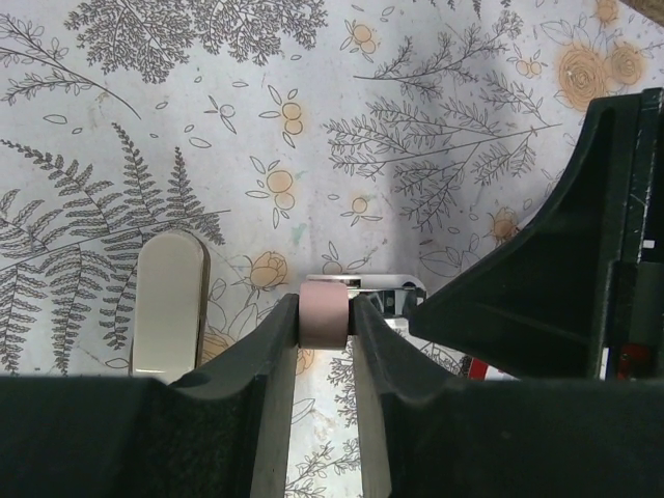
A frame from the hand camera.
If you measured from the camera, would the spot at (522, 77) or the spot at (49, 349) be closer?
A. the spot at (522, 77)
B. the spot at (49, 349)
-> B
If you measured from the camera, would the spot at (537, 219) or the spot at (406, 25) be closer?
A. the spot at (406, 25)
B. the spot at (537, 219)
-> B
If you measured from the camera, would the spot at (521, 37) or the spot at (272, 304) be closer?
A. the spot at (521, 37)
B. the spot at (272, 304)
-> B
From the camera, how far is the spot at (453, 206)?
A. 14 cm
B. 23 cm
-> B
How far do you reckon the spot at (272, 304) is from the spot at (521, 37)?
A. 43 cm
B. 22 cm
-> B
